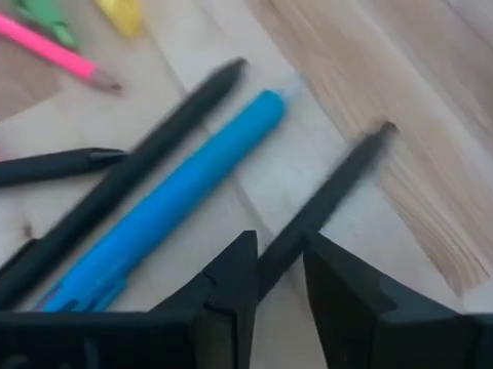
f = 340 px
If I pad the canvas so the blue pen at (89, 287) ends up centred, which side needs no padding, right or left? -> right
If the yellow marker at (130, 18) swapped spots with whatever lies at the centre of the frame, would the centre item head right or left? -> left
